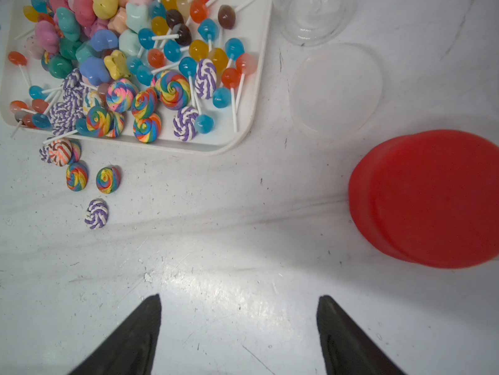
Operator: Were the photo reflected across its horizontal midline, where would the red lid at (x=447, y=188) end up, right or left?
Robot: right
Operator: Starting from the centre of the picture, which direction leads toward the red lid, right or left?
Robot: right
